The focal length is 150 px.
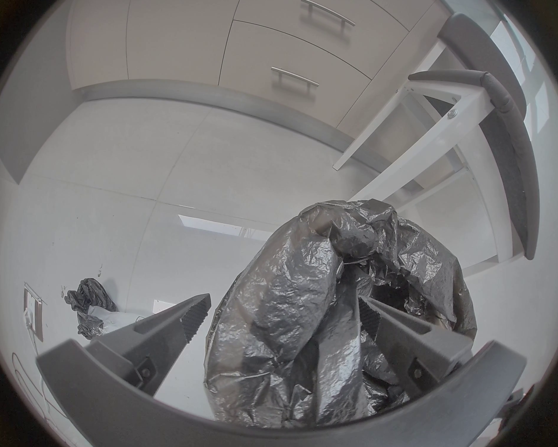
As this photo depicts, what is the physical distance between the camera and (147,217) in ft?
0.875

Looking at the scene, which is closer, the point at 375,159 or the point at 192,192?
the point at 192,192

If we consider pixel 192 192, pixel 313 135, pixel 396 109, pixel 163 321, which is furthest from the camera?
pixel 313 135

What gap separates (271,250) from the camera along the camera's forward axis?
74mm

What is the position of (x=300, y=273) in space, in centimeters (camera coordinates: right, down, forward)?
(1.0, 2.3, 6.9)

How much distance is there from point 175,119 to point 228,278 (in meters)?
0.545

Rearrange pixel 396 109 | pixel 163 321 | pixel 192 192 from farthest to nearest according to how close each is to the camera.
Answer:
pixel 396 109 > pixel 192 192 > pixel 163 321

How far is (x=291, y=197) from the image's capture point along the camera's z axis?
1.412 feet

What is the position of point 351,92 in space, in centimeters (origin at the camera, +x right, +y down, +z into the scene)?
(24.1, -43.5, 38.3)

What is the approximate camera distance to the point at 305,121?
538mm

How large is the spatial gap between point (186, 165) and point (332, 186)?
0.466 m

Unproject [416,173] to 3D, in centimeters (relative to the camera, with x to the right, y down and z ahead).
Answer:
(16.8, -6.1, 14.3)

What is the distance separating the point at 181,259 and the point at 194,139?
1.171ft

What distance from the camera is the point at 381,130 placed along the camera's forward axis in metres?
0.485

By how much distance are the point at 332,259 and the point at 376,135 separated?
0.687 meters

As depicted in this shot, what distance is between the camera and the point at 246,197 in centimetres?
37.7

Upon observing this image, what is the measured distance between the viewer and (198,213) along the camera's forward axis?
316 millimetres

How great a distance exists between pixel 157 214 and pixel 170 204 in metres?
0.036

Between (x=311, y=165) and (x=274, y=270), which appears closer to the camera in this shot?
(x=274, y=270)

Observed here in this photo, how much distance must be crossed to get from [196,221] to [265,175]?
231mm

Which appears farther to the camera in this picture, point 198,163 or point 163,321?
point 198,163

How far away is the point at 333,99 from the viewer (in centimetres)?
41.7

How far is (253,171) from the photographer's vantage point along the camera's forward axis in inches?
16.59
